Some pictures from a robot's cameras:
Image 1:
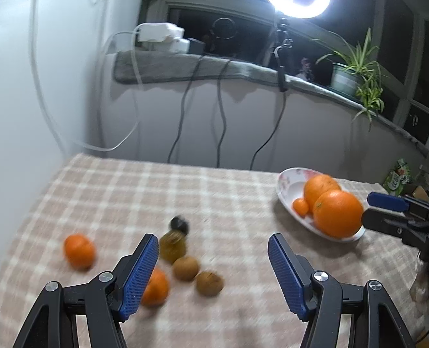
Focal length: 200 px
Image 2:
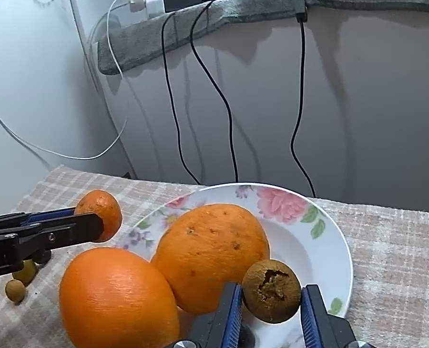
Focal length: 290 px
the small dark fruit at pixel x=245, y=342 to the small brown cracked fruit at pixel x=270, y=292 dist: 6.9 cm.
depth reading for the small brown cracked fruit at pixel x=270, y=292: 10.3 cm.
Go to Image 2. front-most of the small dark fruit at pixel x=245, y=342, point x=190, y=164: The small dark fruit at pixel x=245, y=342.
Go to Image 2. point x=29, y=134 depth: 47.7 cm.
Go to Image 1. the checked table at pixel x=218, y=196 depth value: 30.5 cm.
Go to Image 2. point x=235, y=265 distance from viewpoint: 15.3 cm.
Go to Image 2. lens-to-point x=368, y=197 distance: 42.0 cm.
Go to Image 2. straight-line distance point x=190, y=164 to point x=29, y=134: 33.2 cm.
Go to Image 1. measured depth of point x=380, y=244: 26.2 cm.
